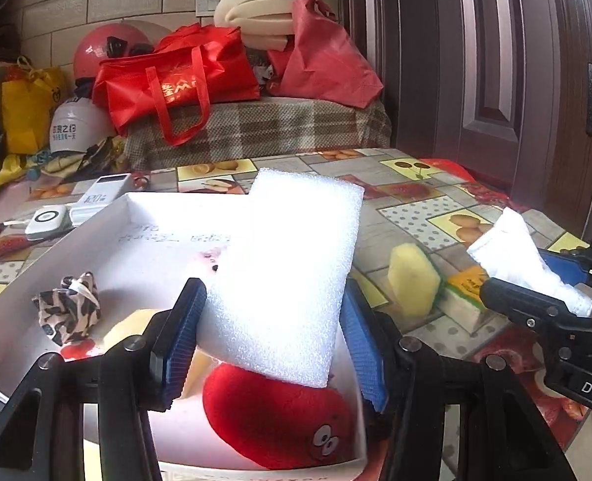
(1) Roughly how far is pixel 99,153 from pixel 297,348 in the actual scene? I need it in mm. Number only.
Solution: 779
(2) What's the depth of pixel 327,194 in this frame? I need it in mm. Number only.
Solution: 130
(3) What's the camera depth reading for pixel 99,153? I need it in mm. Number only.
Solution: 640
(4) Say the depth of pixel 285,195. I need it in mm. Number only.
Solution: 128
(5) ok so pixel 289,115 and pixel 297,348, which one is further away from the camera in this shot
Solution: pixel 289,115
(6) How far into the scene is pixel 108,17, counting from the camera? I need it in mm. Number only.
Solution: 651
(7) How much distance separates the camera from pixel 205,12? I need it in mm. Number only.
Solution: 778
